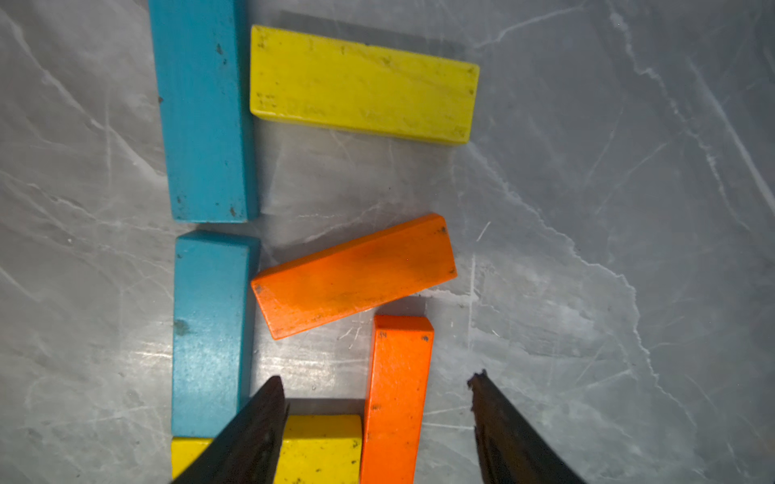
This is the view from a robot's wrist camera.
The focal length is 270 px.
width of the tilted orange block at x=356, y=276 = 0.031 metres
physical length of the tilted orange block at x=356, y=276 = 0.090 metres
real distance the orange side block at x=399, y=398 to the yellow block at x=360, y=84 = 0.138 metres
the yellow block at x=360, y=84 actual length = 0.090 metres
